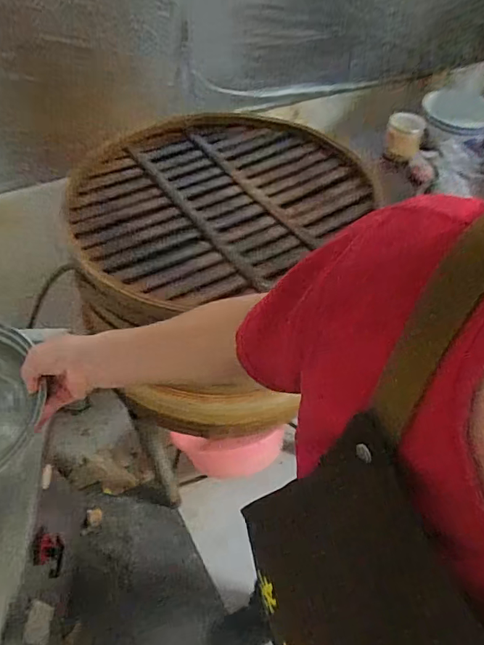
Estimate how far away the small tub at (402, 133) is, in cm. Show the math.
Edge pixels: (404, 111), (404, 160)
Real span ≈ 11.7 cm
Span in the image = 160 - 111 = 49 px
Focal length ≈ 480 px
Distance from the camera = focal length × real span / span in the image = 480 × 11.7 / 49 = 114.6 cm
